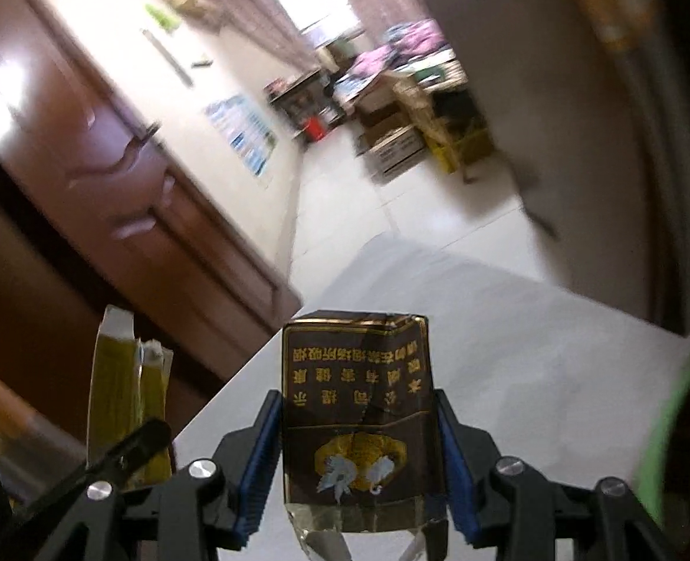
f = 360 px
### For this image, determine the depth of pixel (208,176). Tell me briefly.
Close to 157.6 cm.

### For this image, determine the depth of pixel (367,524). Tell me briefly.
Close to 9.2 cm.

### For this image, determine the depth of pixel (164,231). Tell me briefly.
Close to 87.7 cm.

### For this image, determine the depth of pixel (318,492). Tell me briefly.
Close to 9.8 cm.

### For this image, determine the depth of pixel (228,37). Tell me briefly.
Close to 343.4 cm.

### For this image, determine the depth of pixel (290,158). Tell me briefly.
Close to 323.1 cm.

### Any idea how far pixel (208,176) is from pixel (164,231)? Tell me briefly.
It comes to 80.4 cm.

